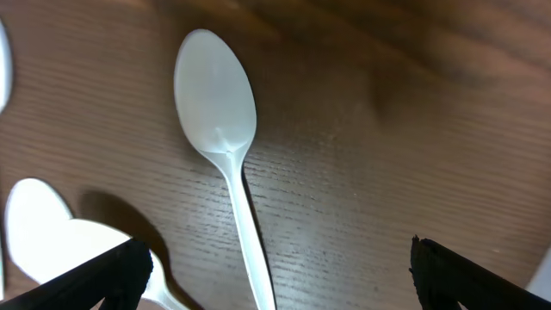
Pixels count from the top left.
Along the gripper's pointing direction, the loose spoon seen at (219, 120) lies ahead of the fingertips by 5.7 centimetres.
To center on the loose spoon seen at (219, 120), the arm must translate left.
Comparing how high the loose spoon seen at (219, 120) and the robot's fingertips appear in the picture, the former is higher.
